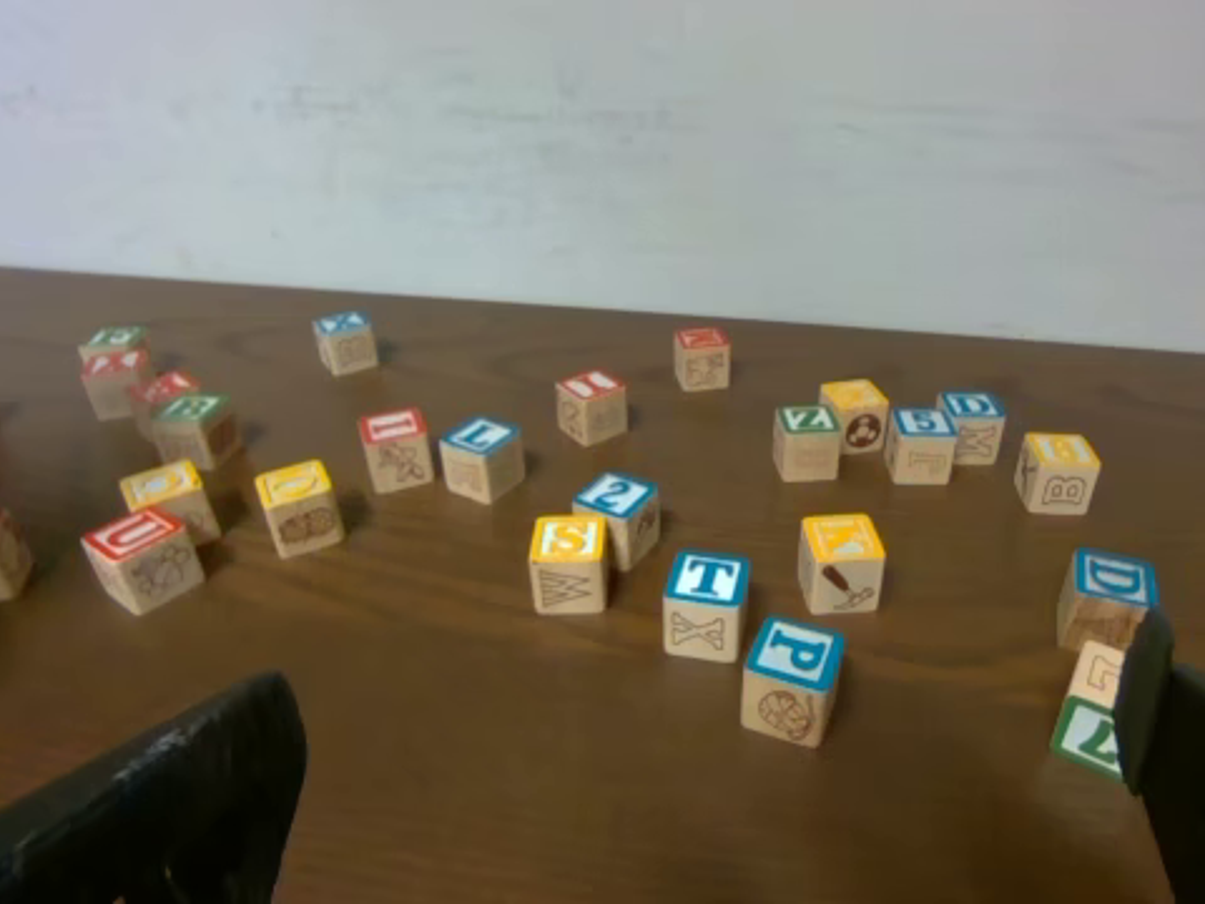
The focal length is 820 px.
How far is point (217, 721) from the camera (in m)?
0.078
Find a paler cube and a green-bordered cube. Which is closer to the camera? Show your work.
Paler cube: pixel (621, 498), depth ≈ 36.4 cm
Green-bordered cube: pixel (804, 423), depth ≈ 42.2 cm
Depths: 36.4 < 42.2
Answer: paler cube
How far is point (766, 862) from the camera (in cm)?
25.4
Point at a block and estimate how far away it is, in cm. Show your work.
Pixel: (794, 661)
Edges: (777, 737), (803, 625)
Size in pixels = √((803 - 777)² + (737 - 625)²) = 115 px
Real size ≈ 4.1 cm
Depth = focal length · real size / size in pixels = 820 · 4.1 / 115 = 29.2 cm
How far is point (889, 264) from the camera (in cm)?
57.9
